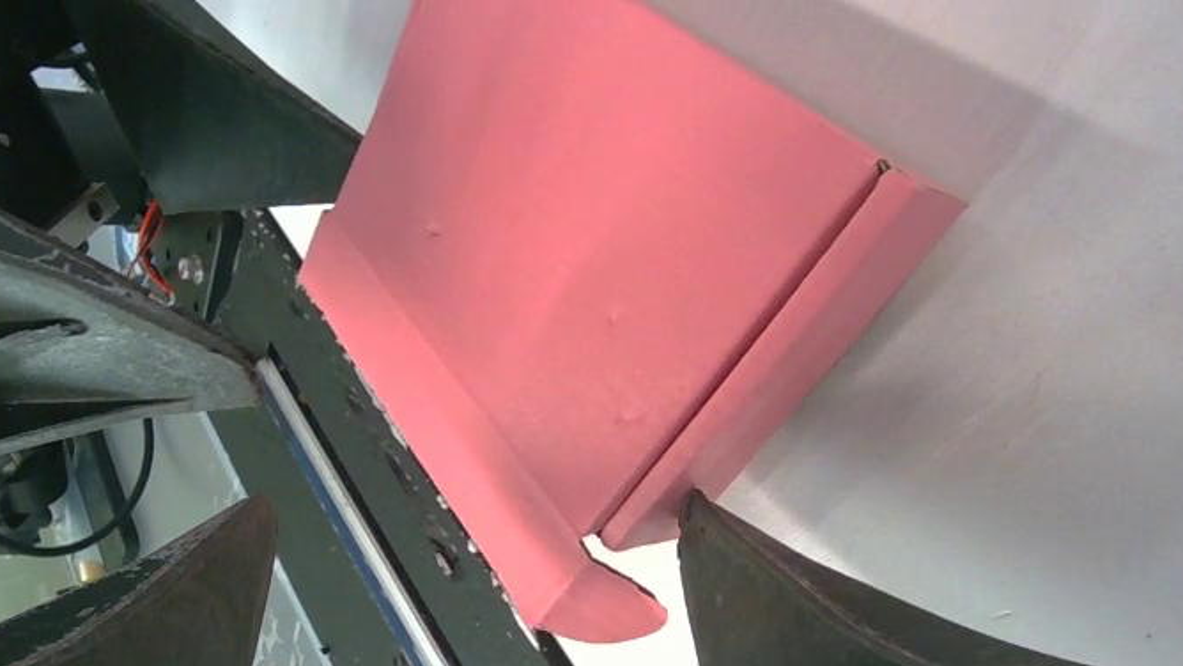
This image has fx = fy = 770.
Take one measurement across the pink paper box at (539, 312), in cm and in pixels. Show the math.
Physical span ≈ 10.2 cm
Endpoints: (427, 469), (724, 56)
Span in pixels = √((724 - 427)² + (469 - 56)²) = 509 px
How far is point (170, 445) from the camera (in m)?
0.449
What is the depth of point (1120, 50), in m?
0.107
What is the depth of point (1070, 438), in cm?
11.8
